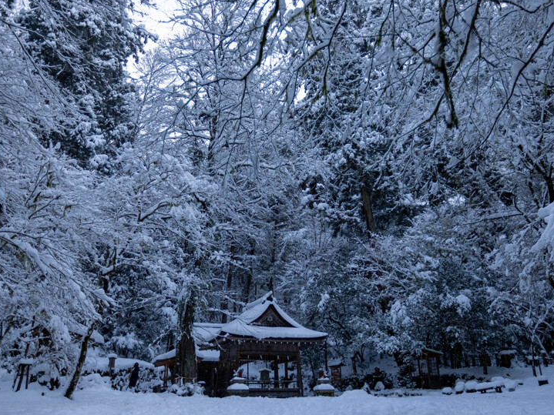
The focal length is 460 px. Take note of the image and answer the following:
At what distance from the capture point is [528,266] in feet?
35.2

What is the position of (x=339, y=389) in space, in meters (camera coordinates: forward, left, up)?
(21.55, -2.85, -8.31)

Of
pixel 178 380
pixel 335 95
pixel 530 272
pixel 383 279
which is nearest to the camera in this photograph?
pixel 335 95

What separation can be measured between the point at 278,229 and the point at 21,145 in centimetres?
2401

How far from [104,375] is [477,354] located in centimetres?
1592

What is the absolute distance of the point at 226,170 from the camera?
474 cm

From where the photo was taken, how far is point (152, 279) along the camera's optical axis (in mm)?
19302

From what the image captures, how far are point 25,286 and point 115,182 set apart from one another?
908 cm

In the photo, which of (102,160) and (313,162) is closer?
(313,162)

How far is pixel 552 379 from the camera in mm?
15945

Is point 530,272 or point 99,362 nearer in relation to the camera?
point 530,272

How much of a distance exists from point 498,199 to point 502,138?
1145 centimetres

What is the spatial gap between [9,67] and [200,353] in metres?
18.0

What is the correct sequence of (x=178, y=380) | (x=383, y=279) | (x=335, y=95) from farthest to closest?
(x=383, y=279) > (x=178, y=380) > (x=335, y=95)

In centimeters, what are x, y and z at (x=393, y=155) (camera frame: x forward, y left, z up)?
(637, -161, 73)

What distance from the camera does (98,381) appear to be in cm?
1851

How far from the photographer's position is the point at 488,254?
19.0 meters

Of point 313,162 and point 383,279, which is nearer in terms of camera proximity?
point 313,162

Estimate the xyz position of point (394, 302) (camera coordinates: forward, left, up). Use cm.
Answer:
(2077, -520, -422)

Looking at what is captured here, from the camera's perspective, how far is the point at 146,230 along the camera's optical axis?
14.2m

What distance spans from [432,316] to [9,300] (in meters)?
15.5

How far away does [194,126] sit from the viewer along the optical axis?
5.74 m

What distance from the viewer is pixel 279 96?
4.35 meters
